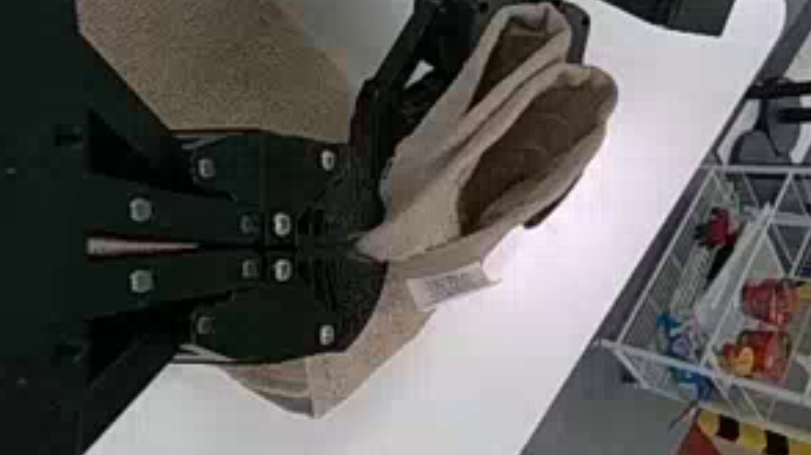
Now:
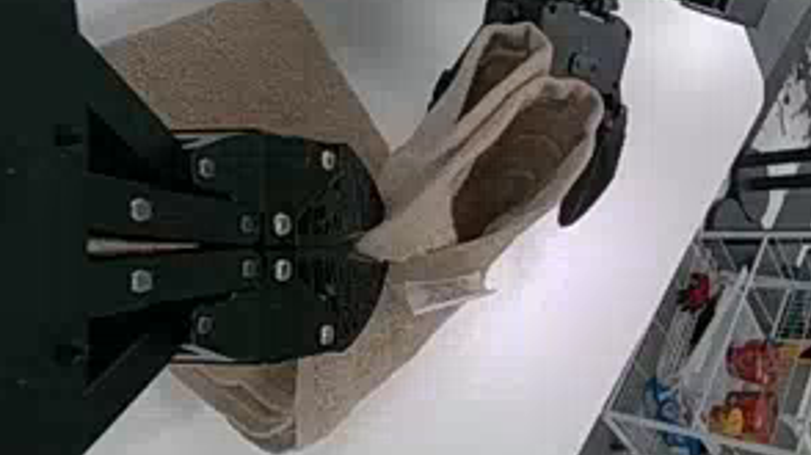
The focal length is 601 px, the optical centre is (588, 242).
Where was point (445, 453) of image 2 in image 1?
[400, 401]
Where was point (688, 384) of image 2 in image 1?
[701, 320]
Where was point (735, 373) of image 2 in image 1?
[749, 312]
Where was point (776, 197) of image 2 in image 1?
[808, 130]
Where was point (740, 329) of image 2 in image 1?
[759, 266]
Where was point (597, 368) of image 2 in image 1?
[575, 313]
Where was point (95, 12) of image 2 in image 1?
out of view
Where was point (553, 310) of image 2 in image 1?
[525, 252]
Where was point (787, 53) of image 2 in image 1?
out of view
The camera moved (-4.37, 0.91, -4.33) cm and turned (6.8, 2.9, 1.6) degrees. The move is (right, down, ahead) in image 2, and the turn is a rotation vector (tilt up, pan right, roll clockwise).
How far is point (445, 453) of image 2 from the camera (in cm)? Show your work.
Same point in image 1: (400, 401)
Lens distortion: small
With the camera's turn undone = (400, 401) rotated by (-6.8, -2.9, -1.6) degrees = (363, 490)
Parallax in x = 363 - 445 = -82 px
Pixels from centre = 363 - 588 = -225 px
Depth = (focal length * move right - pixels from centre * move ahead) / parallax = (601 * (-4.37) - (-225) * (-4.33)) / (-82) = (-2626.37 - 974.25) / (-82) = -3600.62 / (-82) = 43.9 cm
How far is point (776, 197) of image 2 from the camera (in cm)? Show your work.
Same point in image 1: (808, 130)
Lens distortion: small
With the camera's turn undone = (808, 130) rotated by (-6.8, -2.9, -1.6) degrees = (769, 198)
Parallax in x = 769 - 776 = -7 px, too small to triangulate
Depth by eye: about 281.3 cm
